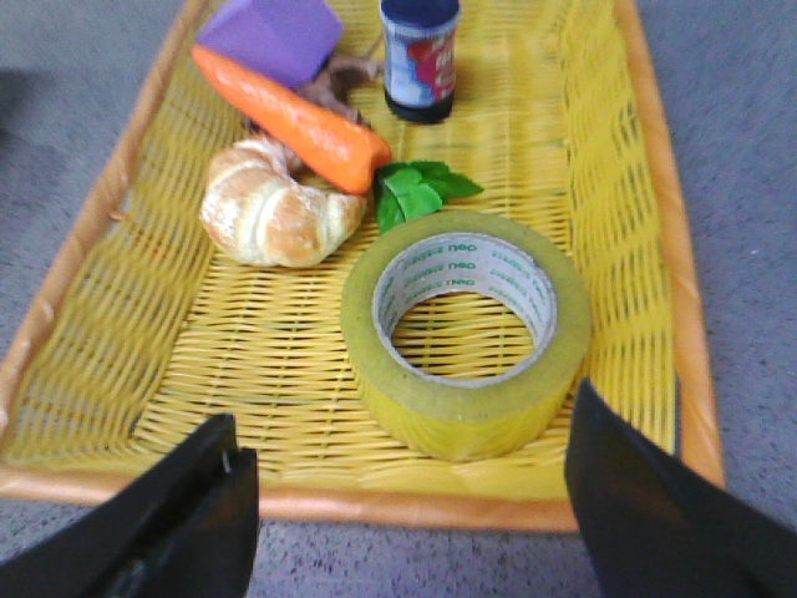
**Which way must you shift to be aligned with the yellow basket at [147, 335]: left or right?**
left

**In your own frame, how far and which ways do you need to move to touch the carrot?**
1.4 inches to the left, 0.8 inches up, 10.2 inches forward

**Could you work out how far sideways the hand needs to shift to line up with the tape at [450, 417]?**
0.7 inches to the right

**Which side of the fingers is the bread roll on, and how far over?**
2.9 inches to the left

